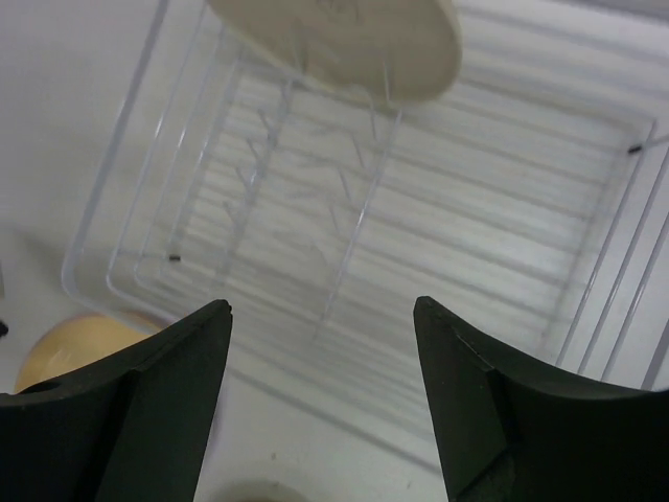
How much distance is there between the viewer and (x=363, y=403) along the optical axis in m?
0.38

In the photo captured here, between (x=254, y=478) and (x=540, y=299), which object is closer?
(x=540, y=299)

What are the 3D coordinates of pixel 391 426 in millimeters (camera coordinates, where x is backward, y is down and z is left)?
(-369, 154, -49)

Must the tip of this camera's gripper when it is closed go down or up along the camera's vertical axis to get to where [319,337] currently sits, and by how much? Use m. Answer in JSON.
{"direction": "down", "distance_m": 0.059}

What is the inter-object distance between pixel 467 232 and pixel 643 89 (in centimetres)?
18.3

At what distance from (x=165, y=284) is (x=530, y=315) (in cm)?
35.0

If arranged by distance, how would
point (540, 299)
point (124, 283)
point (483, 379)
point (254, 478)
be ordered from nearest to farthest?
point (483, 379), point (540, 299), point (254, 478), point (124, 283)

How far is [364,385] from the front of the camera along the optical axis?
14.80 inches

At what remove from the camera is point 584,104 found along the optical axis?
0.35 metres

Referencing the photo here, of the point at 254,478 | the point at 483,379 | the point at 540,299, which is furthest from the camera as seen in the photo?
the point at 254,478

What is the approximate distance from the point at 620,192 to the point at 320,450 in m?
0.34

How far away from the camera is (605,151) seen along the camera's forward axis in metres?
0.34

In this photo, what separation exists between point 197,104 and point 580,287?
1.309ft

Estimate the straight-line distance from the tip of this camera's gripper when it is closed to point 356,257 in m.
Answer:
0.23

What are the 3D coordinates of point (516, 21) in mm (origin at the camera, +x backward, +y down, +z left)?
(-360, -205, -159)

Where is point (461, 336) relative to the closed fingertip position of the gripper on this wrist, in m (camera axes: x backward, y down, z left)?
(0.047, 0.001, -0.036)

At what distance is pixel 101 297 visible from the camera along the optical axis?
0.44 m

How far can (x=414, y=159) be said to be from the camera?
374mm

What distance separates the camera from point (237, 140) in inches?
16.24

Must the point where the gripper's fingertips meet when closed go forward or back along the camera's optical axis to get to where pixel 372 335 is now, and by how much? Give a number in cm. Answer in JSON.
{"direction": "forward", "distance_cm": 22.7}

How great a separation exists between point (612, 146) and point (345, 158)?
226 millimetres

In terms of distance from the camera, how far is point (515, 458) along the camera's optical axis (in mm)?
67

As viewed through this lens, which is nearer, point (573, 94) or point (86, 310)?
point (573, 94)

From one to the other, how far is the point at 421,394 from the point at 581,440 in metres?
0.33

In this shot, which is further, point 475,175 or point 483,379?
point 475,175

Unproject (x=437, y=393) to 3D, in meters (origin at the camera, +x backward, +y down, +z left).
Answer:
(-0.119, 0.040, -0.029)

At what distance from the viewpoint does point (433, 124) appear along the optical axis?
1.219 feet
